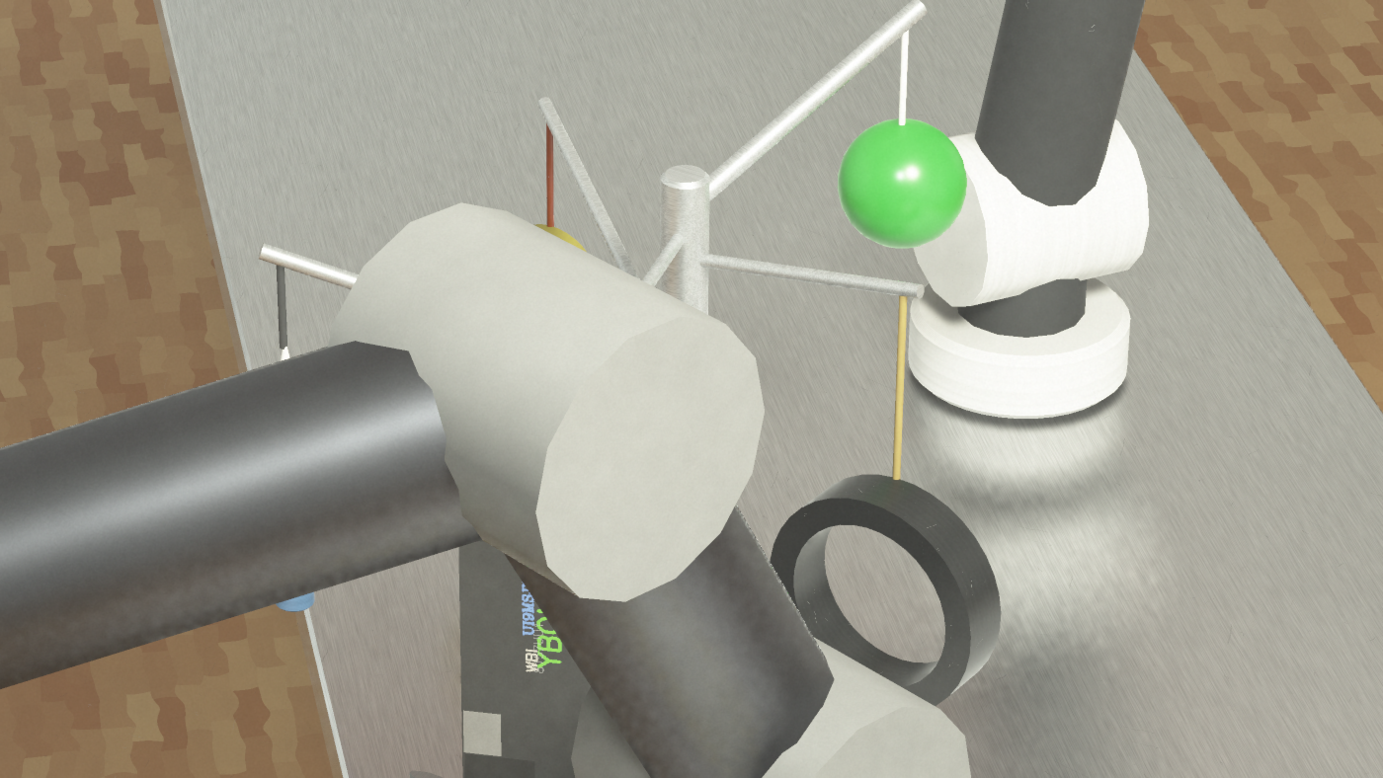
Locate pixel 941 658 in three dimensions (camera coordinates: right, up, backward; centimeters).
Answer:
(10.5, -11.3, -185.2)

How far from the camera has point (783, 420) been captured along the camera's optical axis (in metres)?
2.156

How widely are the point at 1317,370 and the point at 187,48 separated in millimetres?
702

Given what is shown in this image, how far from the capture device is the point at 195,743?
312.2cm

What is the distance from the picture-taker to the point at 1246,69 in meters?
4.120

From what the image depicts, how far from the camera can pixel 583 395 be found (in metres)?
1.336

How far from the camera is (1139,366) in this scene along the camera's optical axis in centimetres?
220.6

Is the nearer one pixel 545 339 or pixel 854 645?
pixel 545 339

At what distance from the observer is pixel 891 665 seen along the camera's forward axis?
1895mm

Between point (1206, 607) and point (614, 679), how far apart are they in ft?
1.987

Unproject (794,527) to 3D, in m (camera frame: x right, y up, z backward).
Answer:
(0.044, -0.059, -1.871)

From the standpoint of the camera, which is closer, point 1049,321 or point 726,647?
point 726,647

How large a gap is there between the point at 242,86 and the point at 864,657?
725 mm

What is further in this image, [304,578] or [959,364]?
[959,364]

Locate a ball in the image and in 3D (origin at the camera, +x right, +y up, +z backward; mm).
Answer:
(902, 184), at (91, 88, -1912)

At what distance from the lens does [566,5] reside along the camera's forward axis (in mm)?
2580

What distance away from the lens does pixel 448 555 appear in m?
2.042

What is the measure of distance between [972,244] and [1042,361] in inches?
2.74
